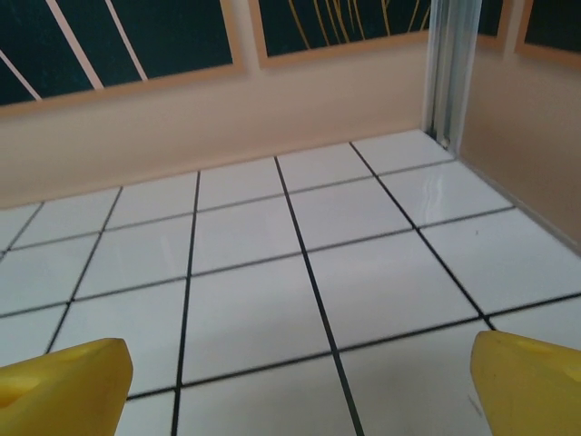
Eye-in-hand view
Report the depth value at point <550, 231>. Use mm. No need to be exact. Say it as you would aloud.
three hundred millimetres

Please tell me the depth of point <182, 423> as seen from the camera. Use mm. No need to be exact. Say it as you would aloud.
two hundred two millimetres

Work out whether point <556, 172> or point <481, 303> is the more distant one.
point <556, 172>

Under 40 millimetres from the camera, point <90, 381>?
no

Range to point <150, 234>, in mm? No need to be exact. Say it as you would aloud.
three hundred sixty-one millimetres

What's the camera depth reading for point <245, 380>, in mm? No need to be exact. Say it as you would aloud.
two hundred nineteen millimetres

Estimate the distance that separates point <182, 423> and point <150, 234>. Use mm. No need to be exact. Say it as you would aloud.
two hundred four millimetres

